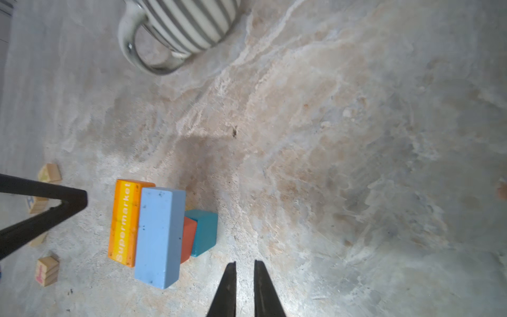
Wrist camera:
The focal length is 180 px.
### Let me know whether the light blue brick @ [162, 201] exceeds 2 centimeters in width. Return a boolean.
true

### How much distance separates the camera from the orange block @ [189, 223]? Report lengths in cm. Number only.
13.8

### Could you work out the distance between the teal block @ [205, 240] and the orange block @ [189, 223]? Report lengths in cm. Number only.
2.6

